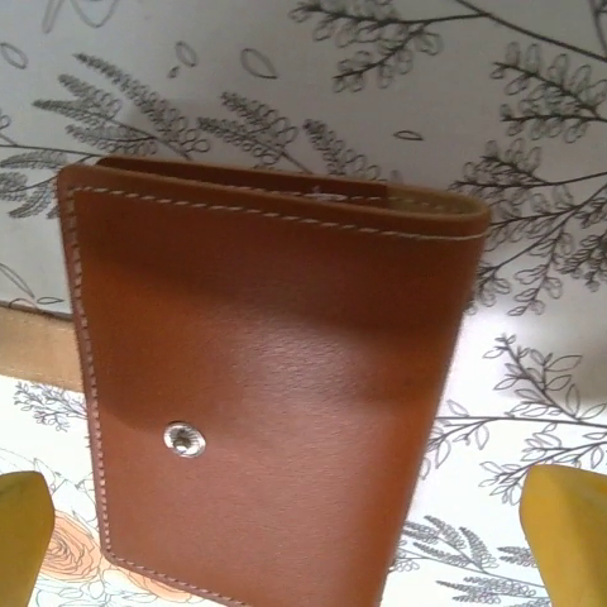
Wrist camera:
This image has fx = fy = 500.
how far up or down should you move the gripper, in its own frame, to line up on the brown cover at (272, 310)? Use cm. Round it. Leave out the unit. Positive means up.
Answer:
3
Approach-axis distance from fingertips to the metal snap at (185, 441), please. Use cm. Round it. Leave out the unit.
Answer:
1
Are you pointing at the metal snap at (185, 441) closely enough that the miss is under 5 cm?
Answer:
Yep.
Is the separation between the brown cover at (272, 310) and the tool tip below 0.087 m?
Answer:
Yep.
